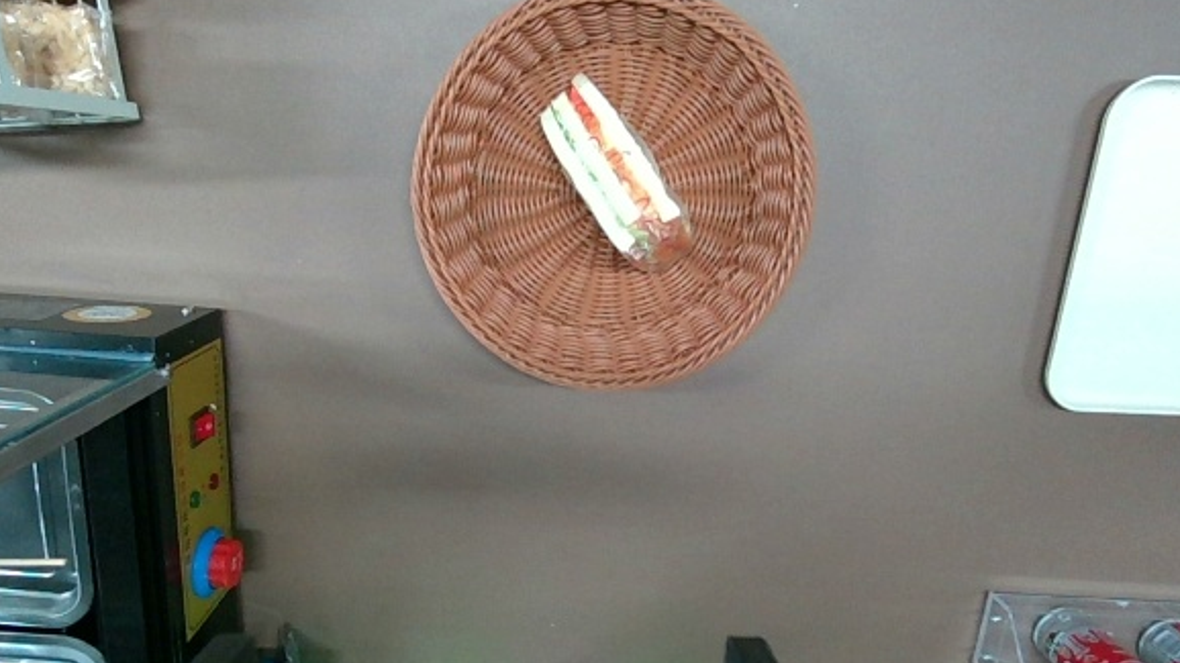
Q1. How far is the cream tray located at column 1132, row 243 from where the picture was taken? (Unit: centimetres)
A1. 63.1

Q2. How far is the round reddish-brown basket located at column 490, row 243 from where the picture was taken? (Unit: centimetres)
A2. 63.1

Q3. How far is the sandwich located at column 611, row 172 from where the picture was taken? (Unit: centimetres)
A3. 53.1

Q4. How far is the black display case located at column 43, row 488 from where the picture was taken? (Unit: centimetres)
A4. 59.1

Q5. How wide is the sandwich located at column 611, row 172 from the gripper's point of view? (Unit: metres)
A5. 0.053

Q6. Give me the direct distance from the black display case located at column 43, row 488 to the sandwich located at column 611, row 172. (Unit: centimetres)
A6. 47.9

